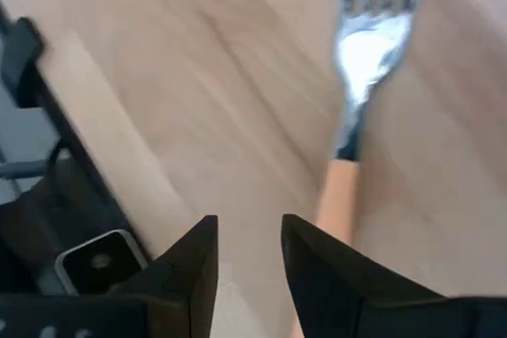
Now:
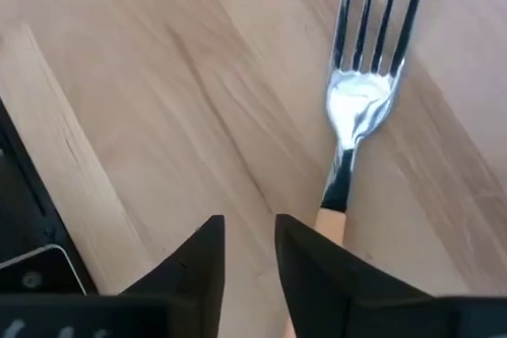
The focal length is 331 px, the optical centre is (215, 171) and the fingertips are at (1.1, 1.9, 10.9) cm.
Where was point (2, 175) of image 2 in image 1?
[67, 171]
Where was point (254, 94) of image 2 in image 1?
[291, 64]
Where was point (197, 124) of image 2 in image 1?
[237, 102]
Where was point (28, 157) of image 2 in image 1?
[85, 152]
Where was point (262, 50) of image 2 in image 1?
[295, 17]
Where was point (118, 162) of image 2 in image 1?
[166, 148]
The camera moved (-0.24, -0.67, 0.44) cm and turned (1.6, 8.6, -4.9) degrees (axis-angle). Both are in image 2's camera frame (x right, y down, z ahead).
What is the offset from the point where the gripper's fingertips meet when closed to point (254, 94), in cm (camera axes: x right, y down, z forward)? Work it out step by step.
In image 1: (291, 64)
Lens distortion: small, but the point shifts too little to triangulate reliably
Depth by eye ≈ 13.9 cm
Right of the camera = (x − centre x) × depth ÷ focal length = (254 − 215) × 13.9 ÷ 331 = 1.6 cm
Down from the camera = (y − centre y) × depth ÷ focal length = (94 − 171) × 13.9 ÷ 331 = -3.2 cm
From the fingertips = (right, down, depth) − fingertips = (1.6, -3.2, 13.9) − (1.1, 1.9, 10.9) = (0.5, -5.1, 3.0) cm
If I closed now, would that point be between the fingertips? no
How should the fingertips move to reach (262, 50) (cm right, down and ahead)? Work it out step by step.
In image 1: (295, 17)
Lens distortion: small
Corrected for the turn = (295, 17) rotated by (-1.6, -8.6, 4.9) degrees = (255, 37)
Disparity in y = 37 − 50 = -13 px
Pixels from centre = 37 − 171 = -134 px
Depth = (focal length × move down − pixels from centre × move ahead) ÷ disparity = (331 × (-0.67) − (-134) × 0.44) ÷ (-13) = (-221.77 − (-58.96)) ÷ (-13) = -162.81 ÷ (-13) = 12.5 cm
Right of the camera = (x − centre x) × depth ÷ focal length = (262 − 215) × 12.5 ÷ 331 = 1.8 cm
Down from the camera = (y − centre y) × depth ÷ focal length = (50 − 171) × 12.5 ÷ 331 = -4.6 cm
From the fingertips = (right, down, depth) − fingertips = (1.8, -4.6, 12.5) − (1.1, 1.9, 10.9) = (0.7, -6.5, 1.6) cm
If I closed now, would that point be between the fingertips? no
